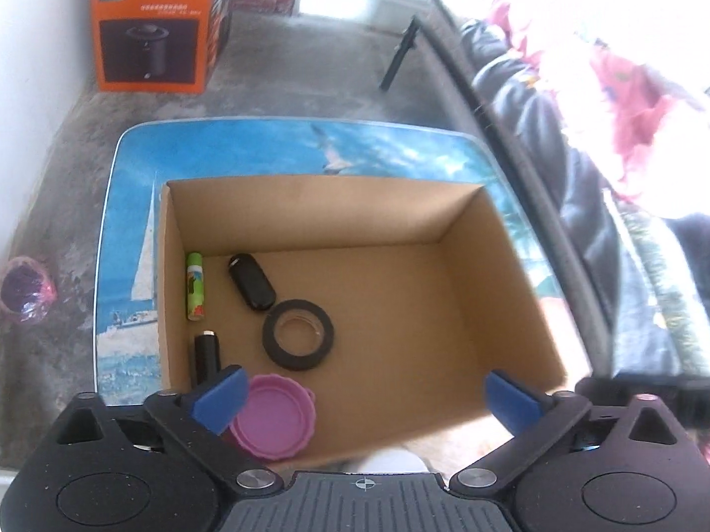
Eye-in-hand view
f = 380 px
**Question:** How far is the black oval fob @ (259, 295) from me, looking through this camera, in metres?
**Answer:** 0.334 m

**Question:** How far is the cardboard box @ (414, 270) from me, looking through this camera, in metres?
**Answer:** 0.421 m

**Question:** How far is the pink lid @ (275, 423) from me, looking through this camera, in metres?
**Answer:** 0.292 m

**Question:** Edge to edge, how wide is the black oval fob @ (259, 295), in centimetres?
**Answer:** 2.9 cm

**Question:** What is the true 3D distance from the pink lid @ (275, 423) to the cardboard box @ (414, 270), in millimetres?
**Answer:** 226 mm

